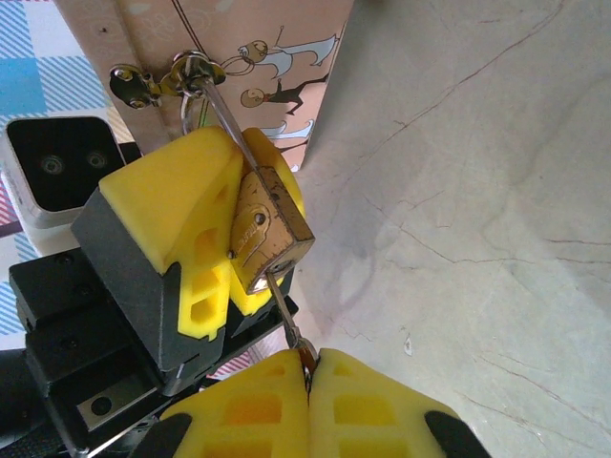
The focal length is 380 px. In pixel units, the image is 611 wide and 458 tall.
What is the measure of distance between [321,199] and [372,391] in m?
0.16

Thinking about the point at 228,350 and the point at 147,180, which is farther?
the point at 228,350

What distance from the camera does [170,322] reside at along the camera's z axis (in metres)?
0.10

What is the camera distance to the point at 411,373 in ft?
0.54

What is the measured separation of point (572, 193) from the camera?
8.4cm

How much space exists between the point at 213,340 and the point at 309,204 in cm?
13.6

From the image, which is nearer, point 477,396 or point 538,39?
point 538,39

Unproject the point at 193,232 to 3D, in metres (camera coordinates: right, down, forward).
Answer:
(-0.028, 0.001, 0.099)

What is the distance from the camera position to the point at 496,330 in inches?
4.44

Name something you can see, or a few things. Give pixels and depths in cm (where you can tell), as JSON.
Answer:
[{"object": "small brass padlock", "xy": [269, 234], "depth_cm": 10.1}, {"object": "thin dark key", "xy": [284, 307]}]

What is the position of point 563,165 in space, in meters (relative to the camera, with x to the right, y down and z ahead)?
(0.060, -0.015, 0.084)

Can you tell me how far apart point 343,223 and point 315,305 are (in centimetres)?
9.4

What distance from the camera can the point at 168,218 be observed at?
0.317ft

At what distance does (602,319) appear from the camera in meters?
0.08

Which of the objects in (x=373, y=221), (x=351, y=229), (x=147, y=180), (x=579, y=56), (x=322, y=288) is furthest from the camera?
(x=322, y=288)

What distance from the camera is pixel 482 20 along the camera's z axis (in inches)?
3.81

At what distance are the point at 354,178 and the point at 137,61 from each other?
10.3cm

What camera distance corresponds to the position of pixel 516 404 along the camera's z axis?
4.35 inches
